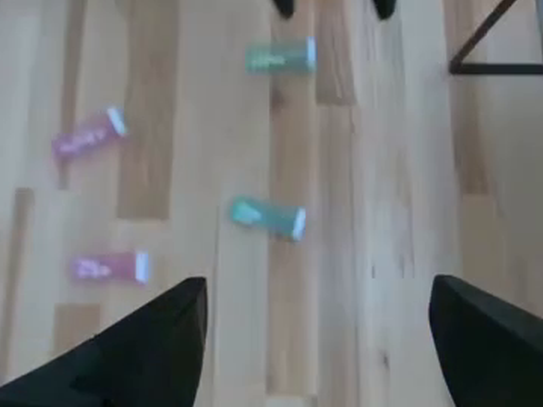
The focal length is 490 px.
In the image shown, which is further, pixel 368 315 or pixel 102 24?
pixel 102 24

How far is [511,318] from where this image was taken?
3.19 inches

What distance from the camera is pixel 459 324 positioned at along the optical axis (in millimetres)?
90

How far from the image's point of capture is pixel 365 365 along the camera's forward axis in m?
0.413

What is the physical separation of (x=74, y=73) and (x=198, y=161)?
143 mm

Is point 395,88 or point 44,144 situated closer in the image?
point 44,144

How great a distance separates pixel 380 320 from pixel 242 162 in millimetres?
185

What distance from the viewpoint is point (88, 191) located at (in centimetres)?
43.2

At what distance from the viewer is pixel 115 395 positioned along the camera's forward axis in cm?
6.0

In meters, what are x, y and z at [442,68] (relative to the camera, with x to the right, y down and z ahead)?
(0.168, -0.132, 0.482)

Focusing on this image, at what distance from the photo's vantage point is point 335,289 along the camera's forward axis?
1.399 ft

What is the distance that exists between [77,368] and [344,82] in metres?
0.440

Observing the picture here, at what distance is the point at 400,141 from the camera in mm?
462

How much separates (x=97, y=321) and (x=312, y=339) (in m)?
0.181

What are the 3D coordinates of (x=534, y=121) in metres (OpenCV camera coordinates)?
(0.257, -0.080, 0.476)

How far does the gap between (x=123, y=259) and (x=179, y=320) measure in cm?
35.7

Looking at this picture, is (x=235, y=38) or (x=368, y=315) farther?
(x=235, y=38)

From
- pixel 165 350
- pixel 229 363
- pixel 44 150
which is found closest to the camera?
pixel 165 350

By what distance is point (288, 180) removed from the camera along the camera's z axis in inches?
17.58

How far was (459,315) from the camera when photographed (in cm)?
9.0

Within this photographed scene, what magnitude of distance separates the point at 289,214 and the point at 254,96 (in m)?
0.122

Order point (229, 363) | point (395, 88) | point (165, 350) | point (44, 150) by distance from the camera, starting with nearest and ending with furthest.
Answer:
point (165, 350), point (229, 363), point (44, 150), point (395, 88)

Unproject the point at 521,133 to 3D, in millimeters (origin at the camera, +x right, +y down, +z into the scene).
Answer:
(241, -67, 472)
